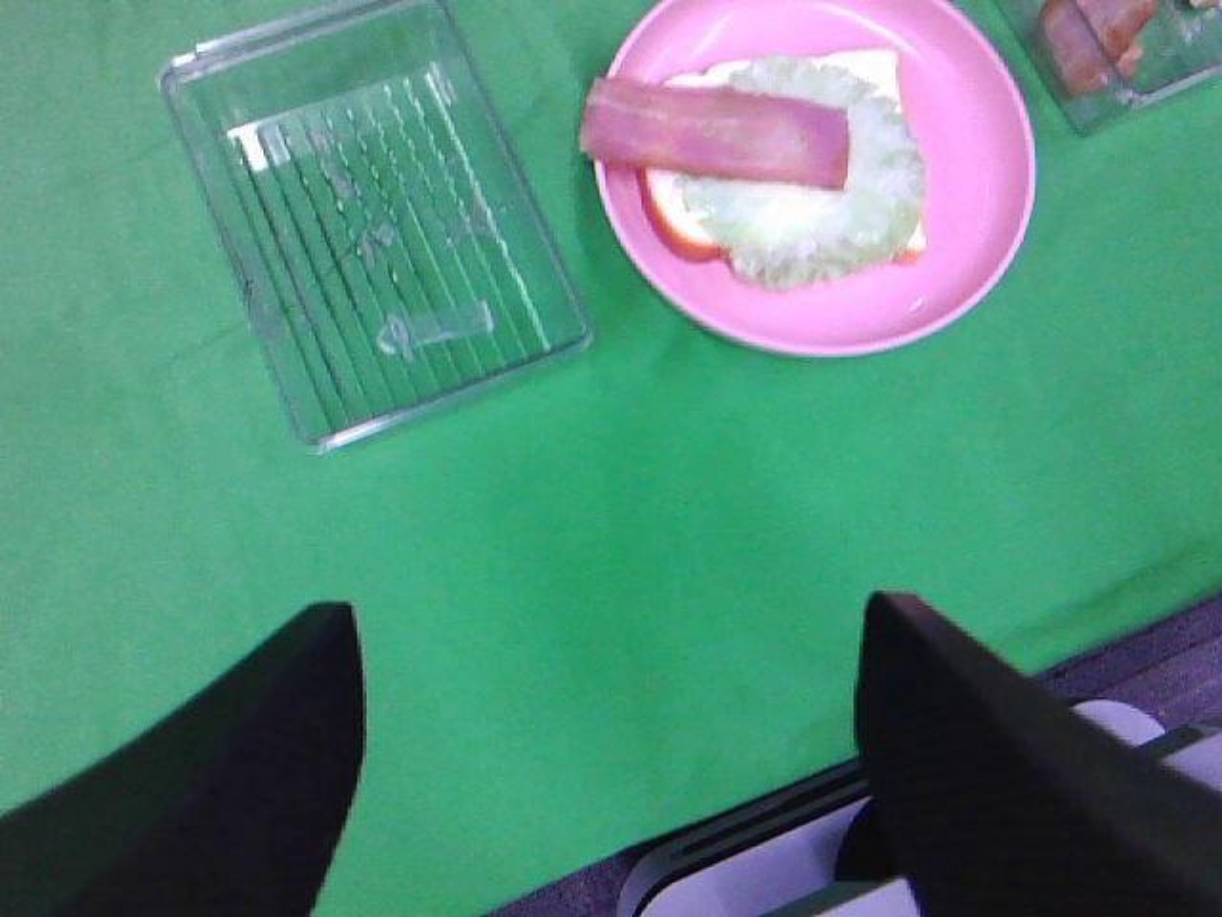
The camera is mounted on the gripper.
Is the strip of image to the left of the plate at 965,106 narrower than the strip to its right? no
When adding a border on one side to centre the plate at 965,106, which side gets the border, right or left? right
